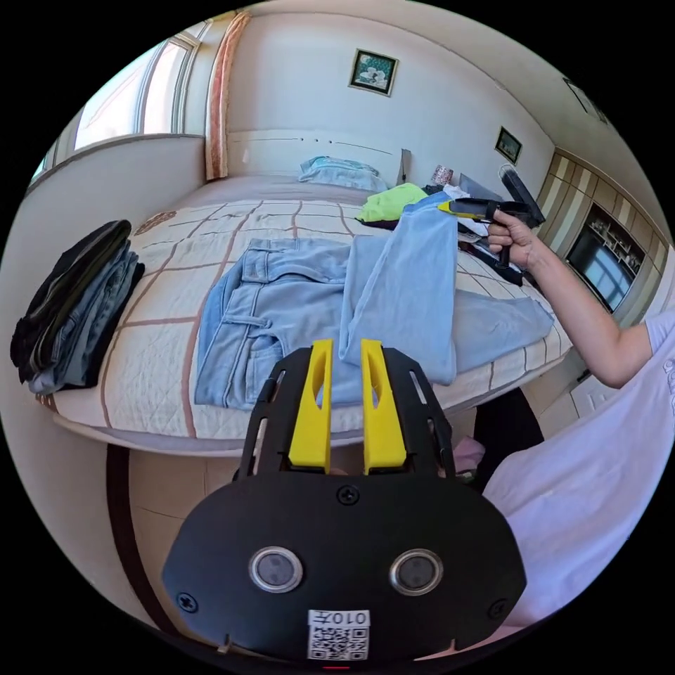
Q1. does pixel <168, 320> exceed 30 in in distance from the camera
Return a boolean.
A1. false

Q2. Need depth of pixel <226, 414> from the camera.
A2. It's roughly 10.1 in from the lens.

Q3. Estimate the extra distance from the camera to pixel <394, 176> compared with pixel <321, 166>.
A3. 16.5 in farther.

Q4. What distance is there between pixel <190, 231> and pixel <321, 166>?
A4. About 65.3 in apart.

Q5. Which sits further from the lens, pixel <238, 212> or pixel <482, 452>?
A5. Pixel <238, 212> is the farther one.

